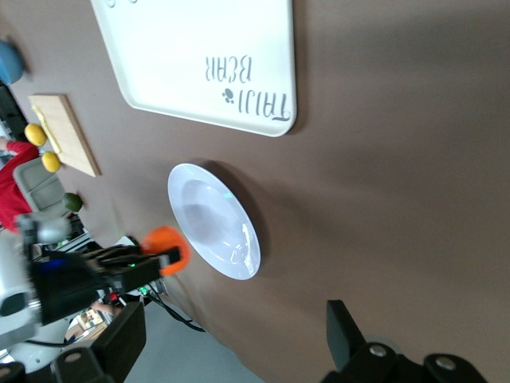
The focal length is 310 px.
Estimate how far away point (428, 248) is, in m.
0.298
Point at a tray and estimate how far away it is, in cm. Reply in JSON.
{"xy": [200, 56], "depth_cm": 38.9}
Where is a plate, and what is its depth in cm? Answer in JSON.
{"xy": [213, 220], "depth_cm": 54.8}
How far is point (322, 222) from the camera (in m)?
0.380
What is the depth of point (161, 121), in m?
0.534
